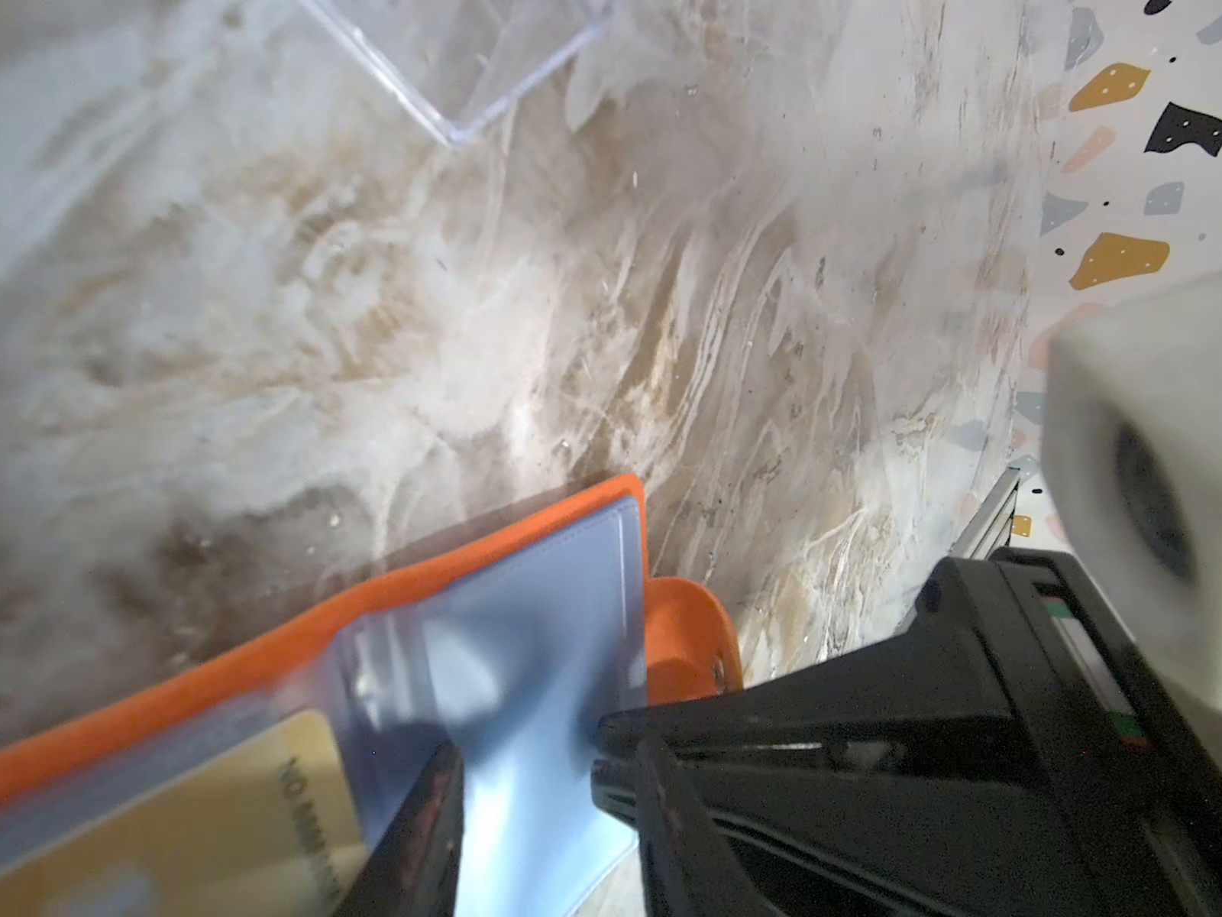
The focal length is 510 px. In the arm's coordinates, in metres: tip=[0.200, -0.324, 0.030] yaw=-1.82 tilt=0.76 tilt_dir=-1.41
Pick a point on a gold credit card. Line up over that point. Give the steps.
Gold credit card: at (240, 838)
Going straight down, the gripper lands at: (495, 738)
Offset right in the image ≈ -0.047 m
Offset up in the image ≈ 0.013 m, ignoring height (the point only appears below the landing spot because of the viewpoint)
Image right, in the arm's axes = (cos(yaw), sin(yaw)) = (cos(-1.82), sin(-1.82)) = (-0.247, -0.969)
Image up, in the arm's axes = (-sin(yaw), cos(yaw)) = (0.969, -0.247)
Move = offset right * image right + offset up * image up = -0.047 * (-0.247, -0.969) + 0.013 * (0.969, -0.247) = (0.024, 0.042) m
Target = tip + move = (0.200, -0.324) + (0.024, 0.042) = (0.224, -0.282) m
Length of the move = sqrt(0.024^2 + 0.042^2) = 0.048 m
Lined up before the move (within 0.02 m)? 0.048 >= 0.02, so no
